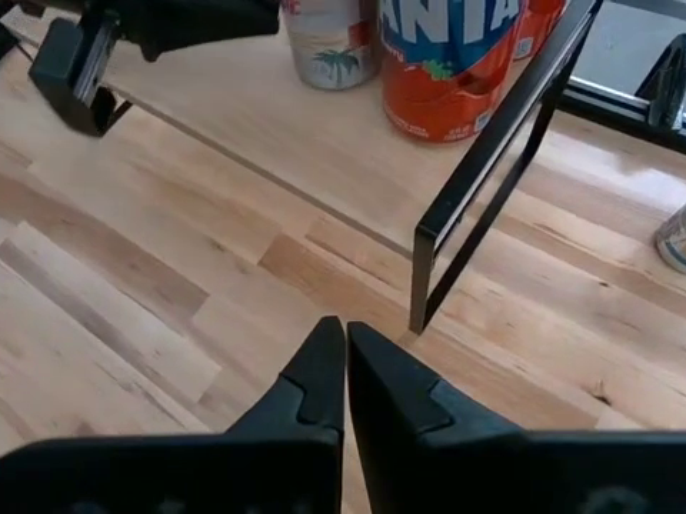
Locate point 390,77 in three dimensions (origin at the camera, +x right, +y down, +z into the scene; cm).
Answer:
(2.4, -9.1, 23.7)

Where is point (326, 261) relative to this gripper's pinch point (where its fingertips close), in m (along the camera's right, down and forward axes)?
(-0.018, -0.014, 0.297)

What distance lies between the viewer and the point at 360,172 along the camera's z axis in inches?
10.46

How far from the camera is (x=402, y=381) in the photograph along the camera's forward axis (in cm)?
7.4

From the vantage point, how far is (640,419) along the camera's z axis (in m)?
0.336

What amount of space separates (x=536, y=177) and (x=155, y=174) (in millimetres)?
365

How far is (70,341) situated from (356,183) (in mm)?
309

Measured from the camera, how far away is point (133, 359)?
0.386 m

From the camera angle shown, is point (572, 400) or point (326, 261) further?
point (326, 261)

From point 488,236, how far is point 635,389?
153mm

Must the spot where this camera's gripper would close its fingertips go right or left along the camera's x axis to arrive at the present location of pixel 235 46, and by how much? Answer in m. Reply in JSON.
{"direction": "left", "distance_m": 0.078}

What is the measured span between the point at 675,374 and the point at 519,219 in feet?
0.517

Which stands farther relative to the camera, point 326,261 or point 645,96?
point 645,96

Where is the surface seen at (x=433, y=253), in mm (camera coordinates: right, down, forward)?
(44, -2, 230)

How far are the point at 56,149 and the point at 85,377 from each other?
266mm

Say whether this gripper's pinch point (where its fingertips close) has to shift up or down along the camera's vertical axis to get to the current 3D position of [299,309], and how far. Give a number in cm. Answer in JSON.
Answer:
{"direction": "down", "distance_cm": 2.6}

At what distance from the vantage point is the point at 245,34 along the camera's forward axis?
25.6 centimetres

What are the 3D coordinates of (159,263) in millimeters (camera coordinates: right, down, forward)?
(-172, 6, 422)

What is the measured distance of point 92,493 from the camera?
0.034 metres

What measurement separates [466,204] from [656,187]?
26.3cm

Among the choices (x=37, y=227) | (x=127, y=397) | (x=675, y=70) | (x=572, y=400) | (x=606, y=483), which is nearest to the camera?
(x=606, y=483)

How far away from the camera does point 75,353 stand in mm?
393

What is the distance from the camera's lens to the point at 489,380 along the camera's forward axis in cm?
35.5

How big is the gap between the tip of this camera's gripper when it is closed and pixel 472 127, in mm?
182

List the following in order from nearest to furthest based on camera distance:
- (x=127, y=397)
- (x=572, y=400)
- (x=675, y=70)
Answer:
(x=572, y=400) → (x=127, y=397) → (x=675, y=70)

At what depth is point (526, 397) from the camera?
13.69 inches

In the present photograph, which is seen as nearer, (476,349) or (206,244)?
(476,349)
